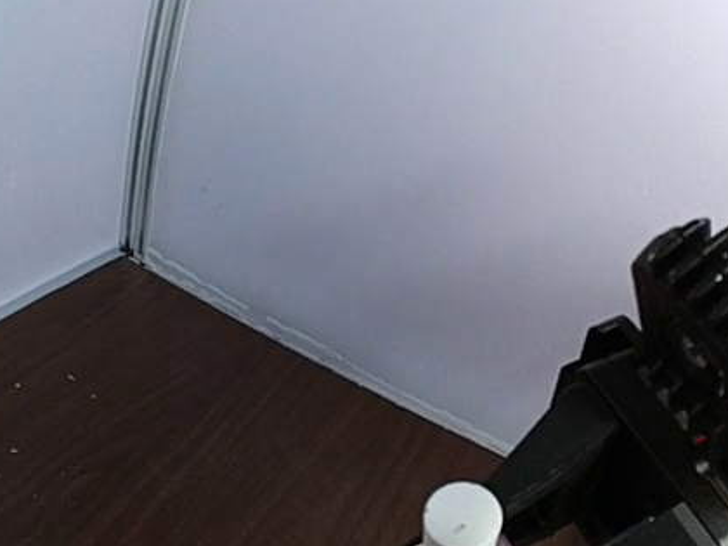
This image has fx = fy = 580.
Q: Compared with the spot at column 474, row 92, is the spot at column 326, row 165 farther from the camera?
A: yes
Q: Compared with the spot at column 92, row 243, is the spot at column 77, row 396 farther from the camera?
A: no
Q: Compared with the spot at column 394, row 136, is the spot at column 669, row 130 farther from the camera?
A: no
Q: depth from camera for the spot at column 80, row 373
Measure in centimeters.
A: 56.3
